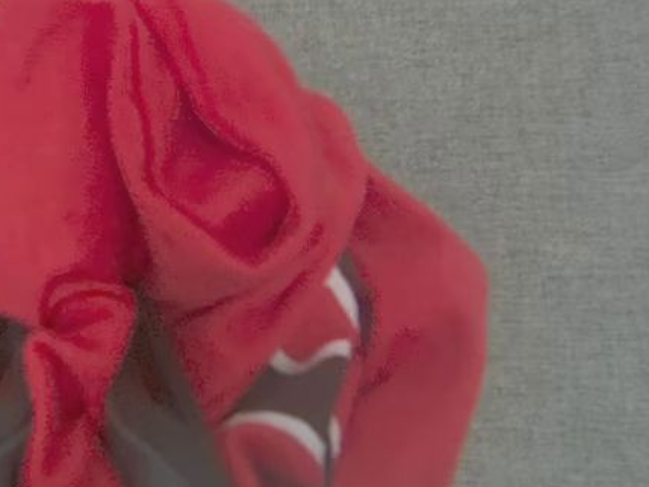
the point at (427, 8) z distance from camera - 23.5 cm
the point at (472, 481) distance from lens - 21.4 cm
camera range to the point at (433, 11) - 23.5 cm
line length the point at (636, 20) to the point at (540, 44) - 2.9 cm
measured distance the point at (433, 11) to the point at (610, 366) - 11.1 cm
the point at (610, 366) depth value - 22.5 cm
